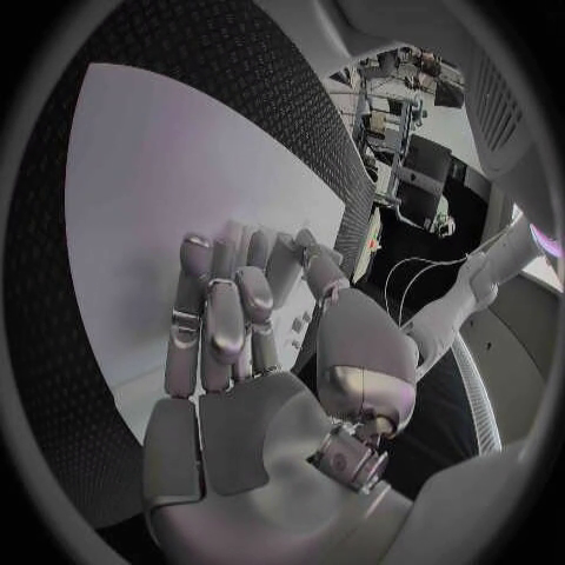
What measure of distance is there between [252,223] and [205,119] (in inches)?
3.17

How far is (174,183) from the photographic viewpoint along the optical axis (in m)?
0.078

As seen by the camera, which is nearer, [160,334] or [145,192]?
[145,192]

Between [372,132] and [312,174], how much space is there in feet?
3.751

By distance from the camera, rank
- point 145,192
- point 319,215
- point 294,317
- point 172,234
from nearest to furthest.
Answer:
point 145,192 → point 172,234 → point 319,215 → point 294,317

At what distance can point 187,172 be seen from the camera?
0.082 m

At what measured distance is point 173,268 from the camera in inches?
3.84

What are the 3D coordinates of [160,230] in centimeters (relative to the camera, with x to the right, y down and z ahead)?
(-7.5, -2.6, 8.2)

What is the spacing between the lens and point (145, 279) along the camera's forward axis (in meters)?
0.083

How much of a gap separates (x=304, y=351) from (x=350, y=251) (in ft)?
1.020

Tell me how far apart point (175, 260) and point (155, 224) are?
0.026 metres

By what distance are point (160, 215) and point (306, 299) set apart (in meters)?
0.269

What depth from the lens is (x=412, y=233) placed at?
1.696 meters

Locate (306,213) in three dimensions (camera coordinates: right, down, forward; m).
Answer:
(0.038, -0.073, 0.203)

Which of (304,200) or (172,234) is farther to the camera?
(304,200)

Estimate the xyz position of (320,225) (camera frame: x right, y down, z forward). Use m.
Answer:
(0.070, -0.074, 0.248)

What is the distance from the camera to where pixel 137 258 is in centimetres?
7.4

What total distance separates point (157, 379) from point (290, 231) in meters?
0.193

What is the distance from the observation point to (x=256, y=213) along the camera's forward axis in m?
0.139

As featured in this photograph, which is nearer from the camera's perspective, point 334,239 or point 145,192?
point 145,192

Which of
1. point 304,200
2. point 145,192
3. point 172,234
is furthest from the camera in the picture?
point 304,200

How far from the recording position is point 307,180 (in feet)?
0.592

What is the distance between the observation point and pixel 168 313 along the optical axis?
0.345 feet
